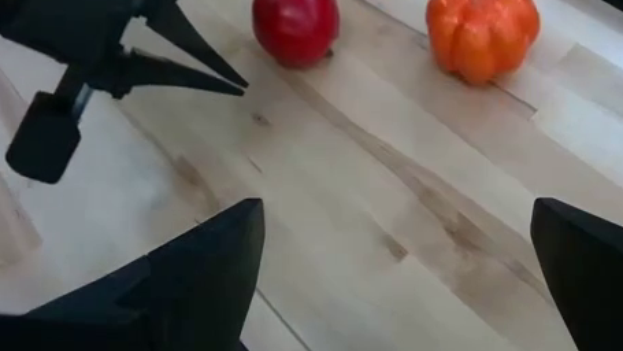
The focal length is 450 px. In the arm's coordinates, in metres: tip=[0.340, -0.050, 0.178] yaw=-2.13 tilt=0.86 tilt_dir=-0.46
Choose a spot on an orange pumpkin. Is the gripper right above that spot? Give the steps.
Orange pumpkin: pixel (484, 18)
Going straight down, the gripper lands at: (421, 321)
Error right in the picture ≈ 0.055 m
Error up in the picture ≈ 0.189 m
Picture right, in the arm's axes = (cos(yaw), sin(yaw)) = (cos(-2.13), sin(-2.13)) = (-0.531, -0.848)
Picture up, in the arm's axes = (-sin(yaw), cos(yaw)) = (0.848, -0.531)
Move = error right × picture right + error up × picture up = 0.055 × (-0.531, -0.848) + 0.189 × (0.848, -0.531) = (0.131, -0.147) m
Target = tip + move = (0.340, -0.050) + (0.131, -0.147) = (0.471, -0.197) m
Length of the move = √(0.131² + (-0.147)²) = 0.197 m
Lined up (within 0.02 m)? 0.197 ≥ 0.02, so no
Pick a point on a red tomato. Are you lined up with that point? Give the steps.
Red tomato: pixel (295, 11)
Going straight down, the gripper lands at: (421, 321)
Error right in the picture ≈ -0.079 m
Error up in the picture ≈ 0.208 m
Picture right, in the arm's axes = (cos(yaw), sin(yaw)) = (cos(-2.13), sin(-2.13)) = (-0.531, -0.848)
Picture up, in the arm's axes = (-sin(yaw), cos(yaw)) = (0.848, -0.531)
Move = error right × picture right + error up × picture up = -0.079 × (-0.531, -0.848) + 0.208 × (0.848, -0.531) = (0.218, -0.043) m
Target = tip + move = (0.340, -0.050) + (0.218, -0.043) = (0.558, -0.093) m
Length of the move = √(0.218² + (-0.043)²) = 0.222 m
Lined up (within 0.02 m)? 0.222 ≥ 0.02, so no
